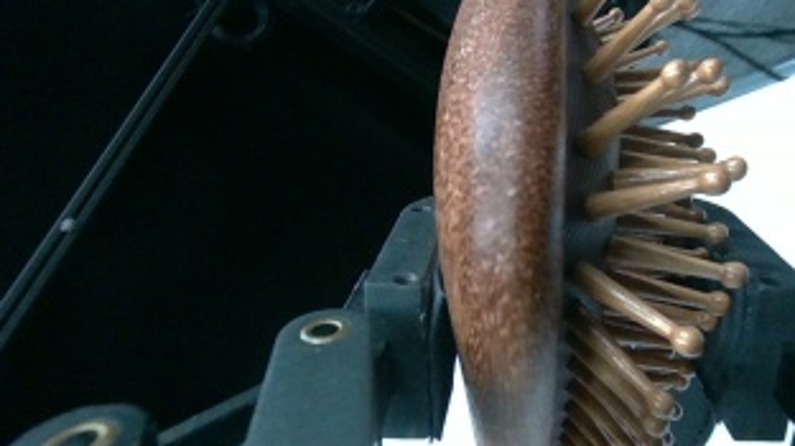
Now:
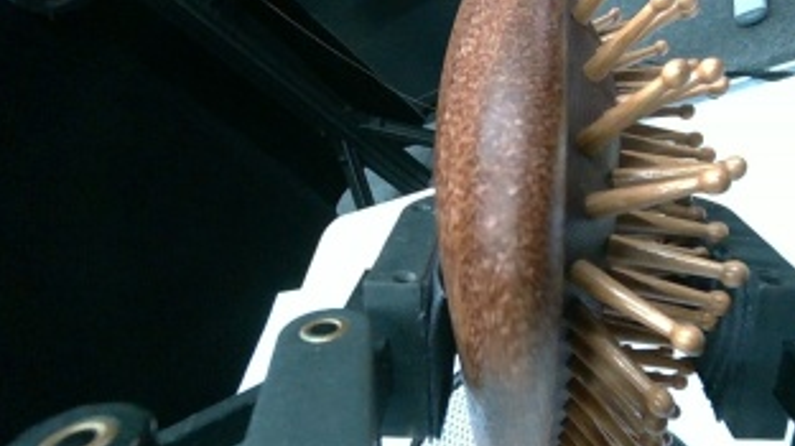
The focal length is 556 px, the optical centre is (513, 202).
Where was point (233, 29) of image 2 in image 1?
[379, 39]
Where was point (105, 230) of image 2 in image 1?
[296, 215]
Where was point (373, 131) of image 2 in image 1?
hidden
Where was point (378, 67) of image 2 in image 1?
hidden
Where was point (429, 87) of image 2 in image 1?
hidden
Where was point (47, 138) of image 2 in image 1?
[252, 145]
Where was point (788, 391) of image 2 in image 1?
on the gripper
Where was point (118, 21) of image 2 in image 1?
[293, 44]
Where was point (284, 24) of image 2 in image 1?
[419, 29]
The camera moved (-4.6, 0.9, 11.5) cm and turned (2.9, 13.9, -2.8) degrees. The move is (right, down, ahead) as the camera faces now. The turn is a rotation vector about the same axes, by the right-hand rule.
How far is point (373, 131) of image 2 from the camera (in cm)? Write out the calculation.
In image 1: hidden, so can't triangulate
Depth: about 156.5 cm
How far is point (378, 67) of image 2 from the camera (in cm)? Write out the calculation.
In image 1: hidden, so can't triangulate
Depth: about 156.4 cm
